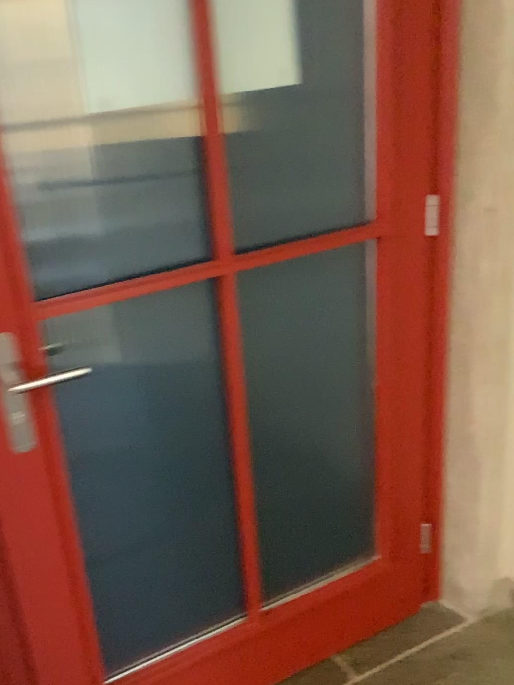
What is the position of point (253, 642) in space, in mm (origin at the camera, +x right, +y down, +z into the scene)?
(-8, 722, 1880)

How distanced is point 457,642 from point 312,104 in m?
1.40

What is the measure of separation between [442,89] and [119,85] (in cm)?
69

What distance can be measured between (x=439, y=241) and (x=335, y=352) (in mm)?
338

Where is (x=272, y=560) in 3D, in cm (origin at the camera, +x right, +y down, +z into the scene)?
(4, 52, 187)

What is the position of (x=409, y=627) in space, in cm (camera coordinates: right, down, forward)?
(41, 77, 211)

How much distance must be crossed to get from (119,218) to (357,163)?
21.0 inches

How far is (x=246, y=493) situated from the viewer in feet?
5.55

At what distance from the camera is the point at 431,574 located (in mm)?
2147

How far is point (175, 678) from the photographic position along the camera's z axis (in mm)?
1787

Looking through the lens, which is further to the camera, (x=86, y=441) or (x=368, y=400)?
(x=368, y=400)

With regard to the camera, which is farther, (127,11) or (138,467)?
(138,467)

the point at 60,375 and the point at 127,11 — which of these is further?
the point at 60,375

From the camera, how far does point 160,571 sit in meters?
1.71

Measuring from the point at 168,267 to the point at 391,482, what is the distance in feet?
2.87

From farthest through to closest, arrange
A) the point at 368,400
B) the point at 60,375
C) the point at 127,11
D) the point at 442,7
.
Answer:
the point at 368,400
the point at 442,7
the point at 60,375
the point at 127,11

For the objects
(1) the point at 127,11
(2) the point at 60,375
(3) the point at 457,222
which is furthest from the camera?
(3) the point at 457,222

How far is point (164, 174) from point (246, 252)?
0.77ft

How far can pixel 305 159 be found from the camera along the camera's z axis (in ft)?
5.25

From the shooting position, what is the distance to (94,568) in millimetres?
1603

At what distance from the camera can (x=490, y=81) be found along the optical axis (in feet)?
5.38

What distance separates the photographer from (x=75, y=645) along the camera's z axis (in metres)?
1.60

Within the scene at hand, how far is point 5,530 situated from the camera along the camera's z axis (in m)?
1.45
